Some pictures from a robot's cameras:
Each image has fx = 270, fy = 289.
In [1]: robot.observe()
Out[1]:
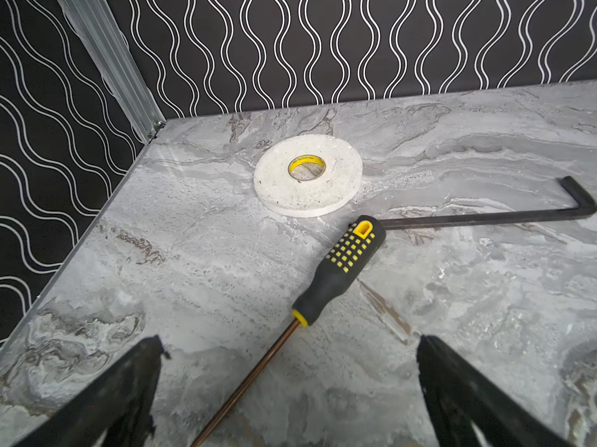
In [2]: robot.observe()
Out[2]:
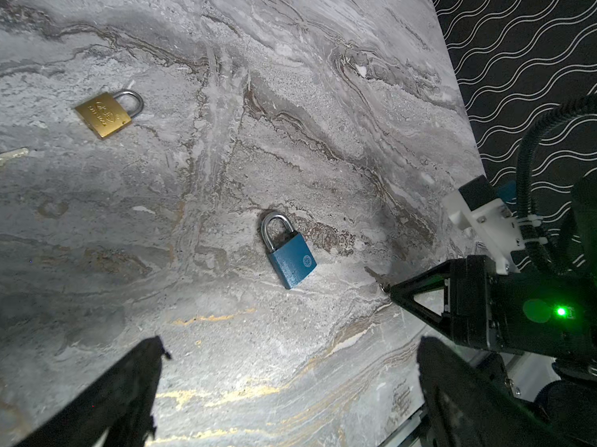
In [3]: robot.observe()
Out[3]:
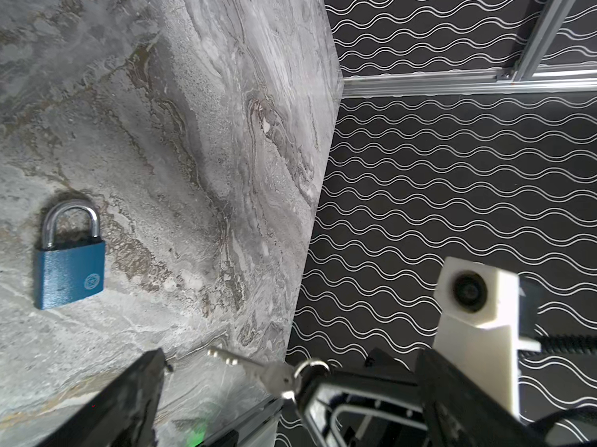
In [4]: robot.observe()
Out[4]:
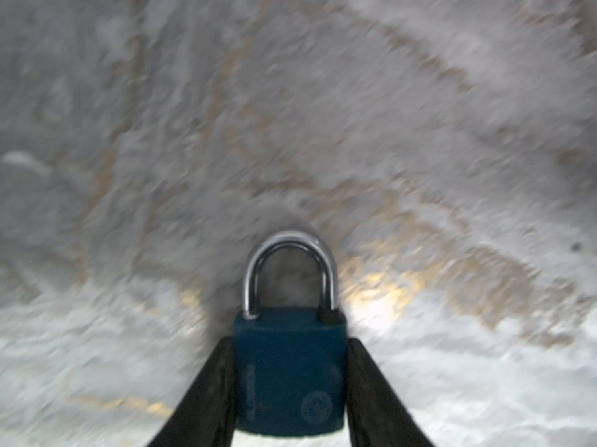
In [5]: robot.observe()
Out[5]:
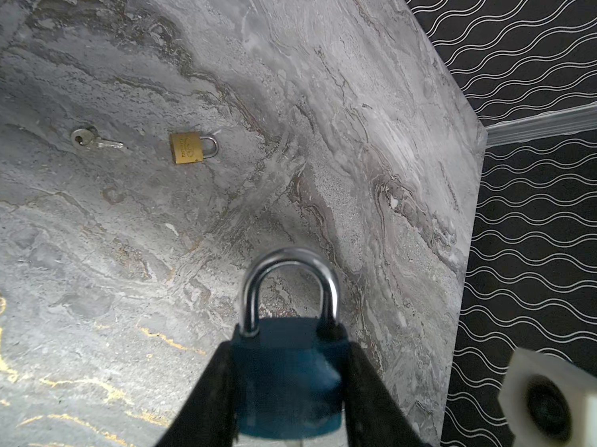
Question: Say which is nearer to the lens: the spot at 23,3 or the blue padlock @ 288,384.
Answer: Going with the blue padlock @ 288,384.

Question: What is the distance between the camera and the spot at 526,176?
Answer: Its depth is about 62.0 centimetres.

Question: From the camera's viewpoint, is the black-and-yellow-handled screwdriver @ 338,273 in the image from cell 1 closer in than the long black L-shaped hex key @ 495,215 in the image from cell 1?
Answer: Yes.

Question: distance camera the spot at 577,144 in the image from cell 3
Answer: Close to 53.7 centimetres.

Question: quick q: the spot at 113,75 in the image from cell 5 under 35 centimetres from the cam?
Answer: Yes.

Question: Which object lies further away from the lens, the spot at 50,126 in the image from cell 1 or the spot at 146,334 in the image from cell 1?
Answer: The spot at 50,126 in the image from cell 1 is more distant.

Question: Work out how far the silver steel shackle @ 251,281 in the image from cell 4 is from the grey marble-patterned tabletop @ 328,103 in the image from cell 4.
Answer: Around 6.3 centimetres.

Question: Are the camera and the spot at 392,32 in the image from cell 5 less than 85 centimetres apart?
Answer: Yes.

